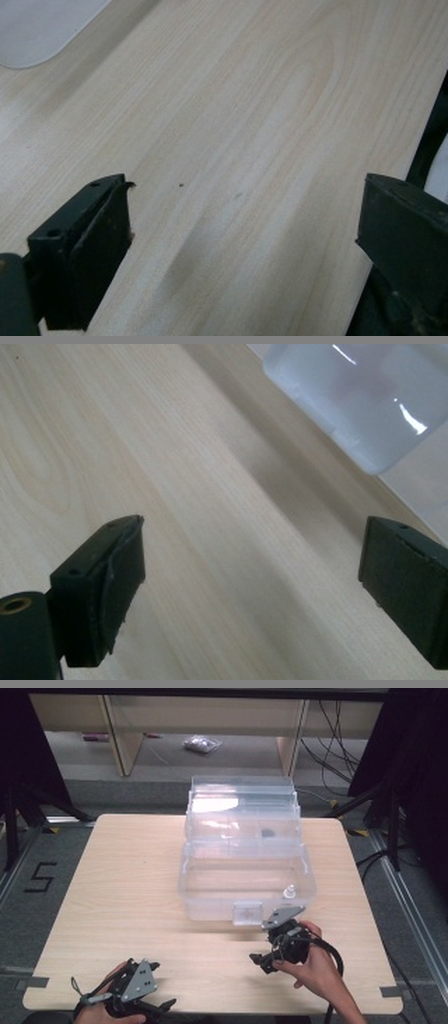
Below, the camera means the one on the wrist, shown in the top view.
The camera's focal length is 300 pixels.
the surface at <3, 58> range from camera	0.20 meters
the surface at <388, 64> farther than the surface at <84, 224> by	0.09 meters
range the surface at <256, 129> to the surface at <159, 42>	0.09 meters
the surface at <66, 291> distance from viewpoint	0.06 meters
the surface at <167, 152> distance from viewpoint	0.15 meters
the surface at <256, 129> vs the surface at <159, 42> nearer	the surface at <256, 129>
